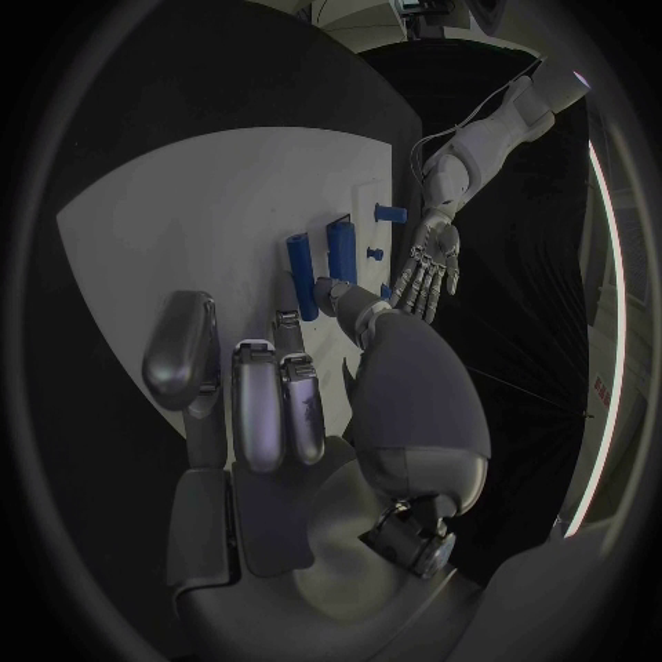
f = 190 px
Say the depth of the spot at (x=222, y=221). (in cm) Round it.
9

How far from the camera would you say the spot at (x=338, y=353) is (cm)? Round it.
24

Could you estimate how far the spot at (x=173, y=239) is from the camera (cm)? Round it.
7

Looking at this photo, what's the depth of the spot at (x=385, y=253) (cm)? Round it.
31

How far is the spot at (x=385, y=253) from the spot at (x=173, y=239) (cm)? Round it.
31

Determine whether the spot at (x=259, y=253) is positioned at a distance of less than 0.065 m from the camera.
nope

